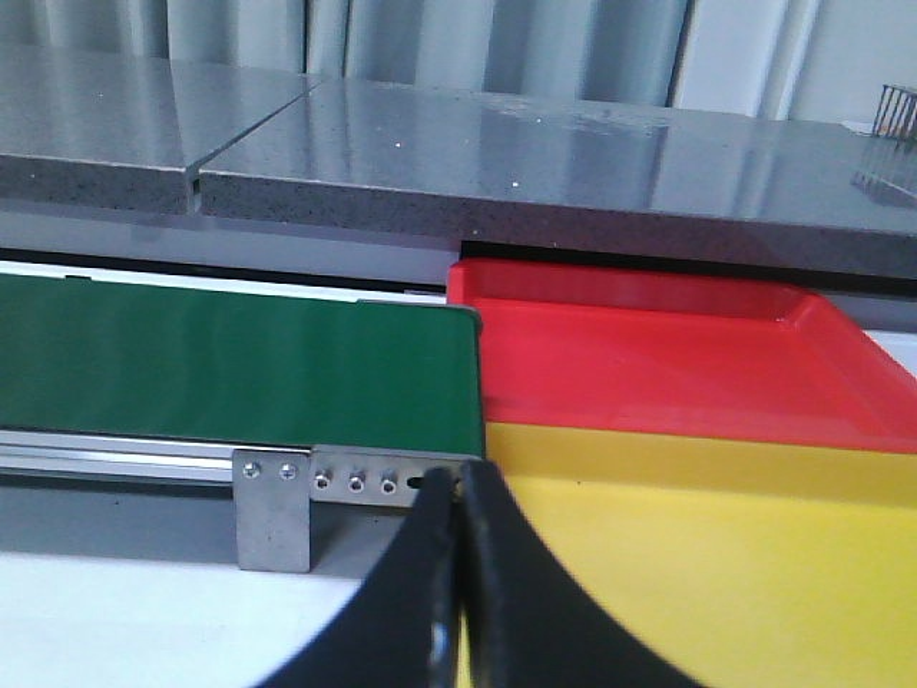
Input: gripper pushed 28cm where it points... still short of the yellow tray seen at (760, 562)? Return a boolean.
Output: false
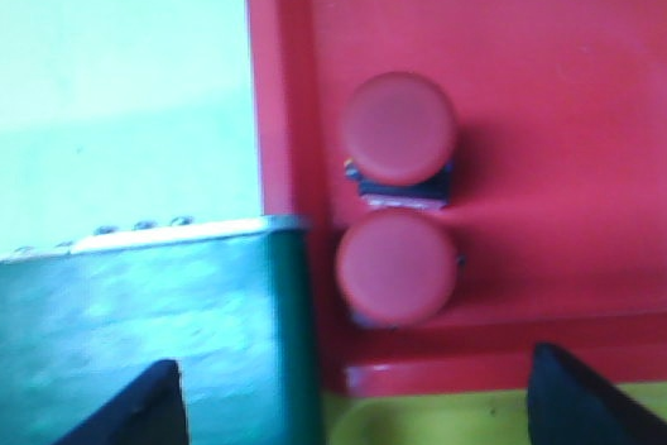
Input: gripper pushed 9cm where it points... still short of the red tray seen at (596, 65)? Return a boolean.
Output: true
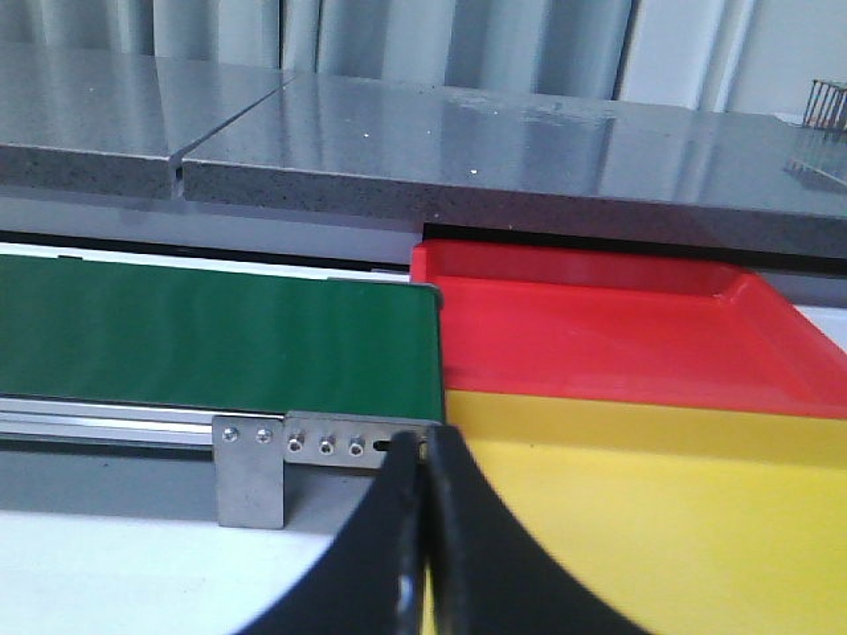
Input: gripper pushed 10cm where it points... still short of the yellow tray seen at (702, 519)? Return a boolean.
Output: true
